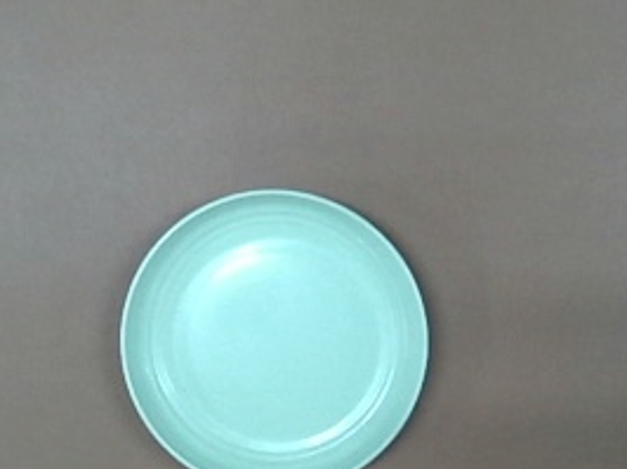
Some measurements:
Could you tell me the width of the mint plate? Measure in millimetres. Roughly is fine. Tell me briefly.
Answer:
The real-world width of the mint plate is close to 202 millimeters.
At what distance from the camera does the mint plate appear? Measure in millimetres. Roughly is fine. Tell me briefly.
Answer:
The mint plate appears at a camera distance of 615 millimeters.
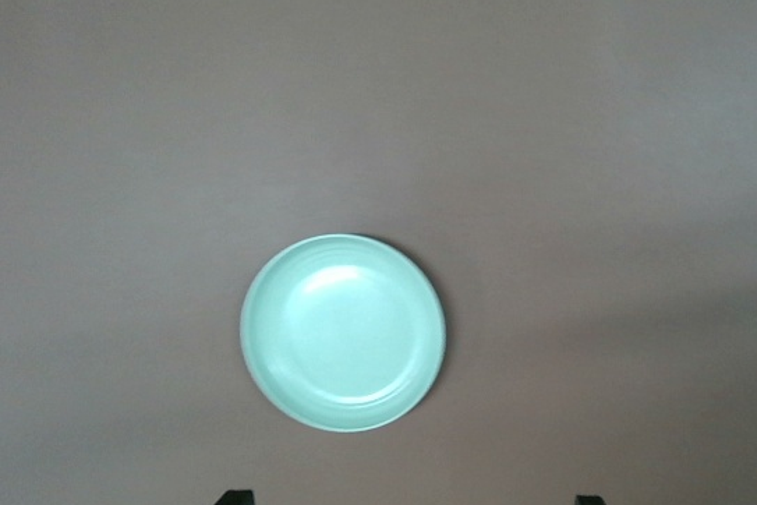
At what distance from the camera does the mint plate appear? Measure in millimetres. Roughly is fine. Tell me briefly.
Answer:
The mint plate appears at a camera distance of 555 millimeters.
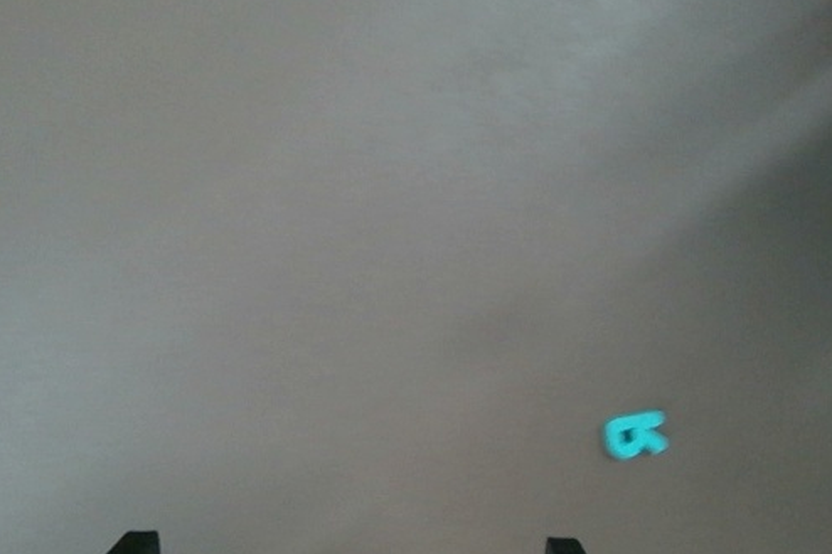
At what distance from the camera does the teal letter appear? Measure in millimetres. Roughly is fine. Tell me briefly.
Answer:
The teal letter appears at a camera distance of 399 millimeters.
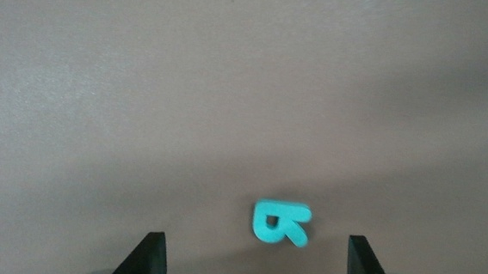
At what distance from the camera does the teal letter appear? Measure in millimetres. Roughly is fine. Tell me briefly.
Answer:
The teal letter appears at a camera distance of 202 millimeters.
